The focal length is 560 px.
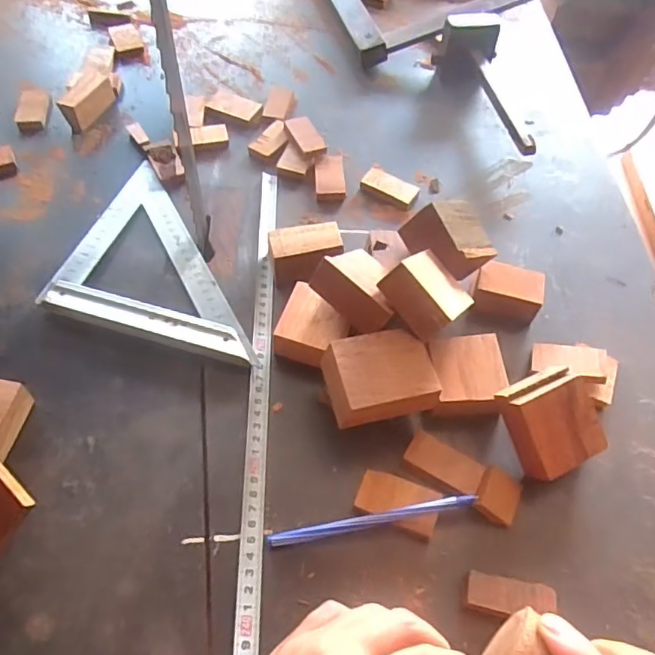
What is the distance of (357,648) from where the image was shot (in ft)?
0.910

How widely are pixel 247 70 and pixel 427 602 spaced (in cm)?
59.0

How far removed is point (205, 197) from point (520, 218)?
0.308m

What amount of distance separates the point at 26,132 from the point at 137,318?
0.284 meters

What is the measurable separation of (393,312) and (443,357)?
58 millimetres

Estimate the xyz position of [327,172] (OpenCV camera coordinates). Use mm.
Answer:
(0, -155, 558)

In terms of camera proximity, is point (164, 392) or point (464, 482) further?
point (164, 392)

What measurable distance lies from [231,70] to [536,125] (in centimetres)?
35.8

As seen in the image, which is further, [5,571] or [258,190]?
[258,190]

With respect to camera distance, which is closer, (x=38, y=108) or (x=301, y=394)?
(x=301, y=394)

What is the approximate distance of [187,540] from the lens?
36.6 cm

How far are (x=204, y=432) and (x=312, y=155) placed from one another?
304mm

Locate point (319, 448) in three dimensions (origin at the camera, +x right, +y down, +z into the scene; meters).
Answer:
(-0.006, 0.089, 0.408)

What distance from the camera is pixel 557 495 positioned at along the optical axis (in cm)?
39.1

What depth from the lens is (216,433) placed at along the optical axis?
0.408 meters

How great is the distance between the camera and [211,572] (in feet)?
1.170

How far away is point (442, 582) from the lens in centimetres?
36.0

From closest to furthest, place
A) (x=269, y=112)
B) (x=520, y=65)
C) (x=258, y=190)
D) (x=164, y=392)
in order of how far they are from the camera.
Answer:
(x=164, y=392) → (x=258, y=190) → (x=269, y=112) → (x=520, y=65)

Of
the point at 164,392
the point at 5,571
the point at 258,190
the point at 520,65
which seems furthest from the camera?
the point at 520,65

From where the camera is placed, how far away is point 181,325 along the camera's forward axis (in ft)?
1.453

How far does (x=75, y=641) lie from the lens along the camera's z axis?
0.333m

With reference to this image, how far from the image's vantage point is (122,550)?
0.361 m

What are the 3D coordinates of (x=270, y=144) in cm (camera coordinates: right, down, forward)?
(-5.9, -18.9, 57.6)
